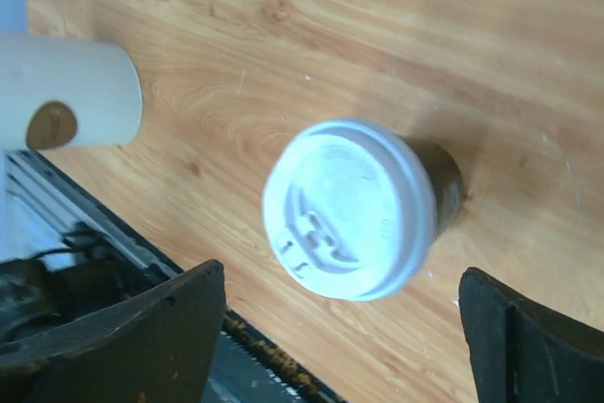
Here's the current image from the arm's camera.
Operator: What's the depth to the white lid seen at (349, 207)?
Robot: 0.197 m
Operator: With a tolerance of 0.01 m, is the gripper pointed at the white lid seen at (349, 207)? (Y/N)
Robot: N
